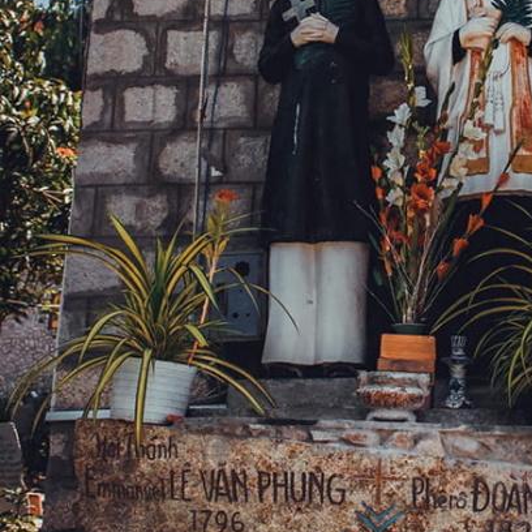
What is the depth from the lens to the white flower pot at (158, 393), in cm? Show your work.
Opposite edges: (109, 392), (191, 392)
Real size across the line of sight ~ 30.3 cm
Size in the image = 191 - 109 = 82 px
Focal length ~ 1180 px
Depth = focal length * real size / size in the image = 1180 * 30.3 / 82 = 436.0 cm
